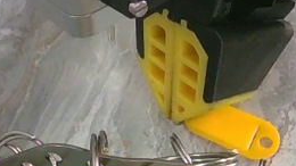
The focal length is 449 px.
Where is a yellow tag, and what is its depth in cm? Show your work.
Pixel: (234, 129)
Edge pixels: (226, 148), (243, 112)
Apparent span = √((243 − 226)² + (148 − 112)²) = 40 px
Physical span ≈ 2.0 cm
Depth = focal length × physical span / apparent span = 449 × 2.0 / 40 = 22.4 cm
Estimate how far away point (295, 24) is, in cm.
24.9
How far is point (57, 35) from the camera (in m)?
0.29
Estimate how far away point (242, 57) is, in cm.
19.0
